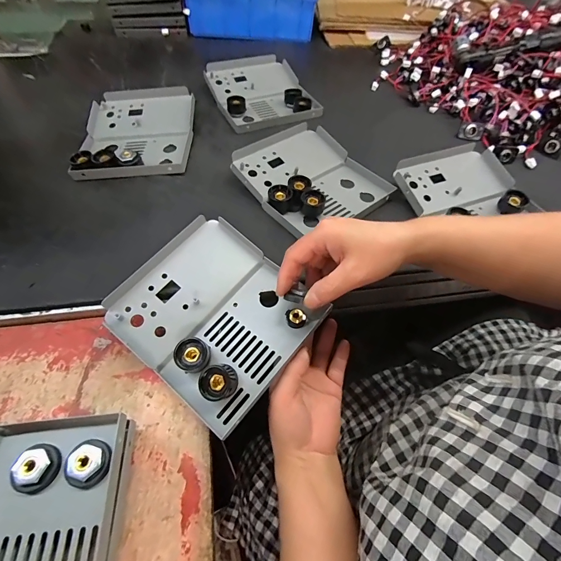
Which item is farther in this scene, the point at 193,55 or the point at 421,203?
the point at 193,55

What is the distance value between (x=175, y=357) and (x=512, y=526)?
25.3 centimetres

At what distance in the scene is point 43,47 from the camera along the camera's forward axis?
0.719 meters

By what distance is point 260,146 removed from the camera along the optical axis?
17.98 inches

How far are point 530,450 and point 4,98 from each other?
872 mm

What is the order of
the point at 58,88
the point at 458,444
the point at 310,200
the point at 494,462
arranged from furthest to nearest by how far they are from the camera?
the point at 58,88 > the point at 310,200 > the point at 458,444 > the point at 494,462

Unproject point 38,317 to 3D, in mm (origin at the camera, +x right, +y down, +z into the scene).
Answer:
(-248, 38, 334)

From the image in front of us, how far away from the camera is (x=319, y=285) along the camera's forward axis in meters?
0.276

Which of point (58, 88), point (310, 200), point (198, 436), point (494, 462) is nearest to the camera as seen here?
point (494, 462)

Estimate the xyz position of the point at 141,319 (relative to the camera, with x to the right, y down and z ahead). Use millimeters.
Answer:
(-136, 38, 320)

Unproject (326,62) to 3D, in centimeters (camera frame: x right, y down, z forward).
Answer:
(9.9, -47.0, 70.3)

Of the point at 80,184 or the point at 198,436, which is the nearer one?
the point at 198,436

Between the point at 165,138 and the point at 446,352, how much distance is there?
51.5 centimetres

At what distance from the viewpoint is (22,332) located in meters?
0.328

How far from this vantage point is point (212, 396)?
0.928ft

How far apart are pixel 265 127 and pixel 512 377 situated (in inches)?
18.64

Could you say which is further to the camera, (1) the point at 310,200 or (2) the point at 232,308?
(1) the point at 310,200

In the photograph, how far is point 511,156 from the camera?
487 mm

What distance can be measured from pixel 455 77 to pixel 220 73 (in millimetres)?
439

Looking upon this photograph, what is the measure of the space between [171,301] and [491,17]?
788 millimetres

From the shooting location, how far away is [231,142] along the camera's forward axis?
1.606 ft

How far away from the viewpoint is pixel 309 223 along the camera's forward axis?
1.320 feet

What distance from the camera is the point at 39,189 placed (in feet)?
1.452
